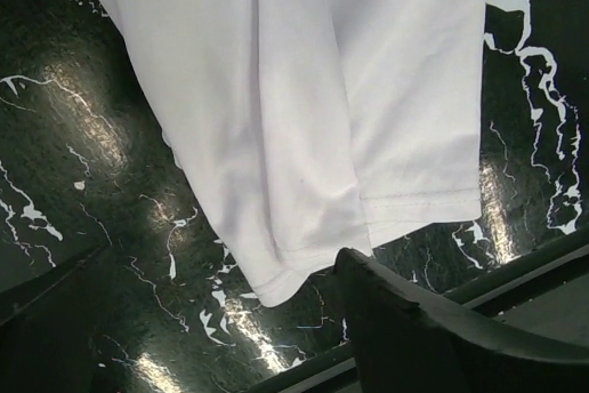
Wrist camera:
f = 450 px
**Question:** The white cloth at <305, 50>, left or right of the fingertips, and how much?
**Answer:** right by 0.033 meters

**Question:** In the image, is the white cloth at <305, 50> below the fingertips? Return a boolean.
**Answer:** false

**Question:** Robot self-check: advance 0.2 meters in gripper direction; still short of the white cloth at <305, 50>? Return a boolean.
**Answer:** false

